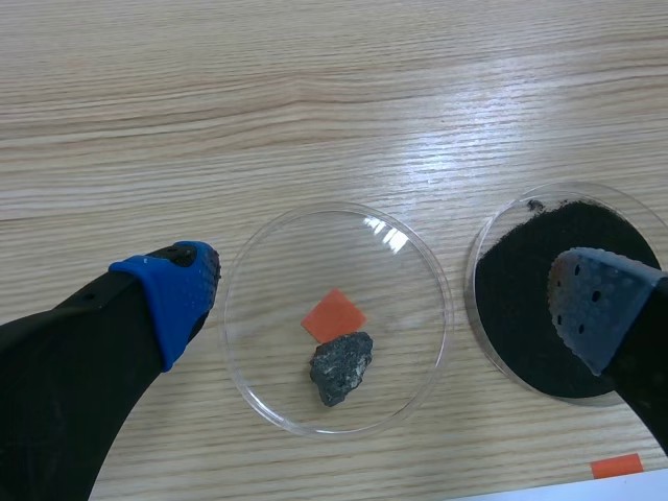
What width must the gripper clear to close on the petri dish @ column 318, row 249?
The true width of the petri dish @ column 318, row 249 is 0.095 m.
width check, the dark rock @ column 339, row 362 vs 0.01 m: is it wider
(yes/no)
Yes
What's the distance to the petri dish @ column 318, row 249 from the camera position?
The distance between the lens and the petri dish @ column 318, row 249 is 0.174 m.
